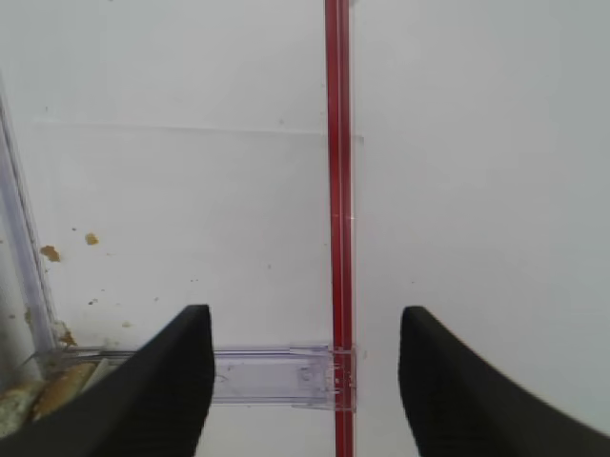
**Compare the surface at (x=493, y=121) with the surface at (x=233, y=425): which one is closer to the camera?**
surface at (x=493, y=121)

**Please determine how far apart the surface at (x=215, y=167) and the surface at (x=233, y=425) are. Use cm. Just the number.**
15.6

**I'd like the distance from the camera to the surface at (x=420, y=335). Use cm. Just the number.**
9.9

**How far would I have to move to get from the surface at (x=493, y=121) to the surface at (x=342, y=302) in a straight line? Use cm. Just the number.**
11.7

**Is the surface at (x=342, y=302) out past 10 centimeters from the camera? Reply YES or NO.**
YES

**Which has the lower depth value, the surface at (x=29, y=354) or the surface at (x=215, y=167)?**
surface at (x=215, y=167)

